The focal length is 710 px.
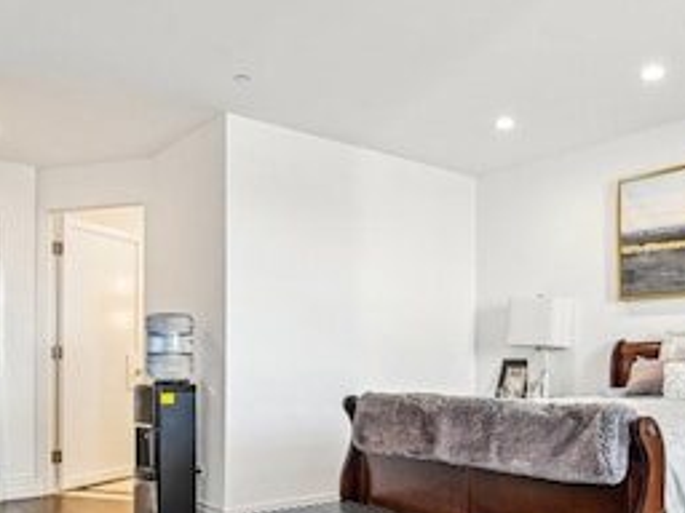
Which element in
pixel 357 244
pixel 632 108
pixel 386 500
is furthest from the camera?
pixel 357 244

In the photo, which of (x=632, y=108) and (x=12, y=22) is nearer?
(x=12, y=22)

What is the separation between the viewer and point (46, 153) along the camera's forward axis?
5622 mm

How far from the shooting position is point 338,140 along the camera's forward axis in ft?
16.9

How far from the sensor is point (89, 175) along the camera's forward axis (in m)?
5.86

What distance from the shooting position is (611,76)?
382cm

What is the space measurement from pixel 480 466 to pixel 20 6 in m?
2.73

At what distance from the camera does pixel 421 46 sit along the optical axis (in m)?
3.59

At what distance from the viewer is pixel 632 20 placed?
3.20 m

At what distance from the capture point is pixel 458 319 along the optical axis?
5.68m

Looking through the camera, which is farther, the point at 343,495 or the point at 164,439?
the point at 164,439

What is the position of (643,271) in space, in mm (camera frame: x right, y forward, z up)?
(2008, 4507, -105)

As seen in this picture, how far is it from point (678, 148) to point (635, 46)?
1254 millimetres

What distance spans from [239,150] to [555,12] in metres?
2.21

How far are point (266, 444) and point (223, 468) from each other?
317 millimetres

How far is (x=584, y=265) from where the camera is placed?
496cm

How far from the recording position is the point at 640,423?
1.99 m

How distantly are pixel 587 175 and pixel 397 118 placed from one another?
147 centimetres

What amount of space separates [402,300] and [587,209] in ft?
4.94

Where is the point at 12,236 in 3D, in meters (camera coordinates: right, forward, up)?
(-2.46, 5.82, 0.10)

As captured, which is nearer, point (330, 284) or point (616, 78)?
point (616, 78)

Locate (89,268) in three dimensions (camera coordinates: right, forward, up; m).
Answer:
(-2.04, 6.20, -0.15)

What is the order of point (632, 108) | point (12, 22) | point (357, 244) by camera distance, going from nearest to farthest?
point (12, 22)
point (632, 108)
point (357, 244)
